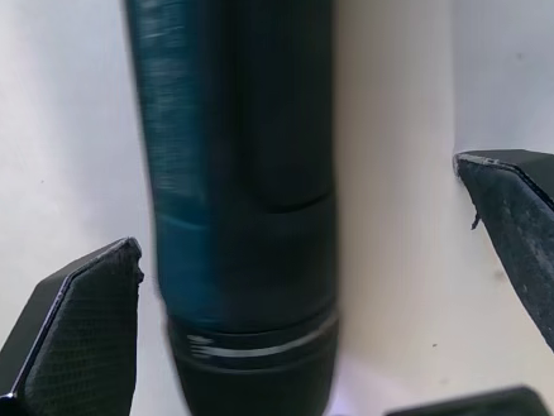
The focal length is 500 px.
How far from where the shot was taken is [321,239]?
0.327 feet

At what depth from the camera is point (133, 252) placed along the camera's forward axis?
103 millimetres

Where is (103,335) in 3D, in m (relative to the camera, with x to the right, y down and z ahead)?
(-0.030, 0.022, 0.084)

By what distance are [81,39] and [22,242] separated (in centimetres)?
6.1

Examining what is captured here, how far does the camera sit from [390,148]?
0.11m

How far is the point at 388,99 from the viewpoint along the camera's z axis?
0.10m

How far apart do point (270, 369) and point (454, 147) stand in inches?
2.35

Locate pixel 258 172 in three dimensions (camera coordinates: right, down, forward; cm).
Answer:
(-0.3, -0.6, 8.4)

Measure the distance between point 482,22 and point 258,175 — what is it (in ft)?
0.18

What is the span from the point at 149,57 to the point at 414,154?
0.06 m

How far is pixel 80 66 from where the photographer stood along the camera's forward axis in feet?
0.36

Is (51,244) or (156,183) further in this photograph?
(51,244)

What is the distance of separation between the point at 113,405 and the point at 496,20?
100 mm

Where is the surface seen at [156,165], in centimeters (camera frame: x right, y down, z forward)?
(-2.2, -0.8, 8.7)

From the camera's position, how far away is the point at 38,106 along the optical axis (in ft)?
0.38

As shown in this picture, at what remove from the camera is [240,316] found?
9.5cm

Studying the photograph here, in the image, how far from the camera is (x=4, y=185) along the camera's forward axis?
12.9 cm

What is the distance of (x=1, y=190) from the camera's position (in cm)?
13.0

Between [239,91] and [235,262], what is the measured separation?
3.1cm

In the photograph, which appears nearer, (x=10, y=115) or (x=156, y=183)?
(x=156, y=183)

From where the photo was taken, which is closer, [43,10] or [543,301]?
[543,301]
